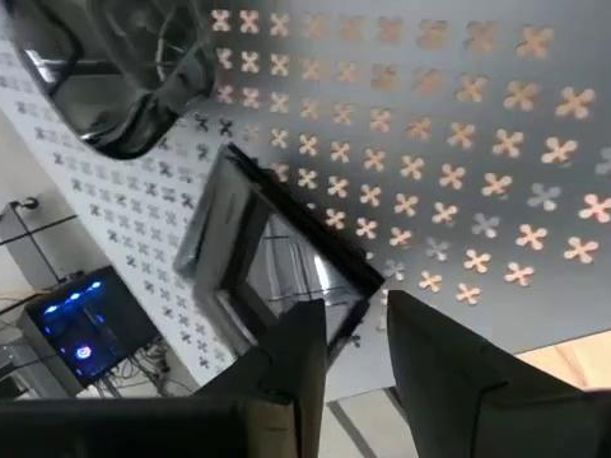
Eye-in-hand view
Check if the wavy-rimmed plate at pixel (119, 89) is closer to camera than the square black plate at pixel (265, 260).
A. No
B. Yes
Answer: B.
